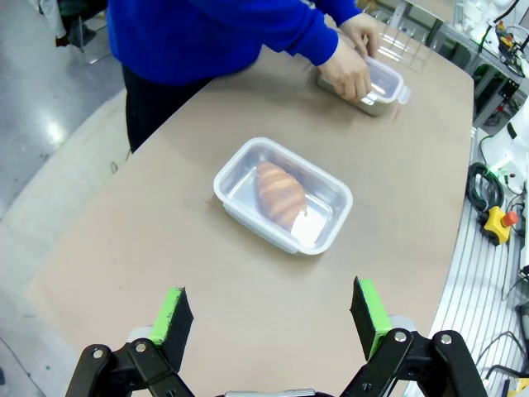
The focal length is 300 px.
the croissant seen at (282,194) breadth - 95 mm.
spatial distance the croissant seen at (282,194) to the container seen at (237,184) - 86 mm.
